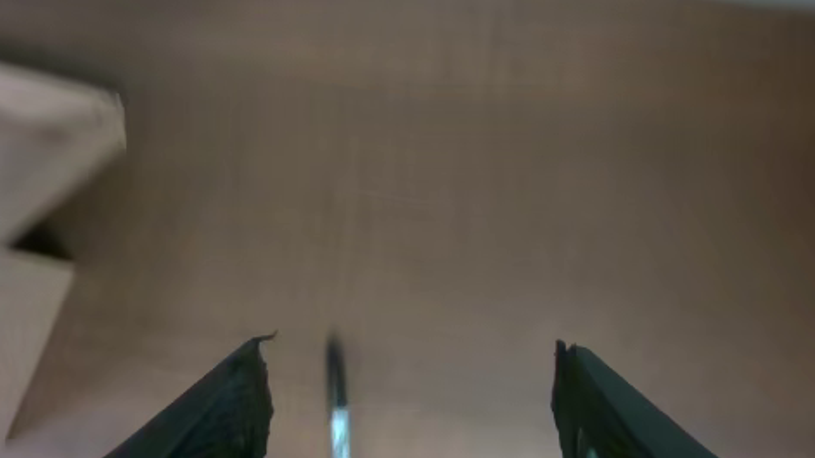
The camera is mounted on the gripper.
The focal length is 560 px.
1. What up/down adjustment of the end effector, in its own frame, centers it on the grey pen? Report lengths in centimeters. Positive means up.
-26.7
2. Is the target, the grey pen, left or right of where the fingers are?
left
3. The grey pen — how far ahead of the fingertips along the approach axis? Report lengths in centimeters.
25.6
